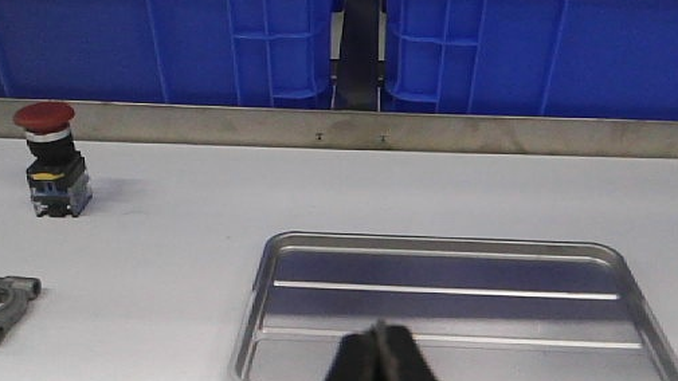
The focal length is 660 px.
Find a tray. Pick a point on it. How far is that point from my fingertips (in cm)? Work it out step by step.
Where the fingertips would meet: pixel (382, 380), depth ~ 11.7 cm
Tray: pixel (528, 325), depth ~ 39.0 cm
Ahead = object depth - fingertip depth = 39.0 - 11.7 = 27.3 cm
Right of the fingertips ~ 9.3 cm
Down from the fingertips ~ 4.2 cm
Straight-line distance = sqrt(ahead**2 + right**2 + down**2) = sqrt(27.3**2 + 9.3**2 + 4.2**2) = 29.1 cm
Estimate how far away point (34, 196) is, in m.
0.473
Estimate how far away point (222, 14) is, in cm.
53.6
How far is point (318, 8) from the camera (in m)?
0.545
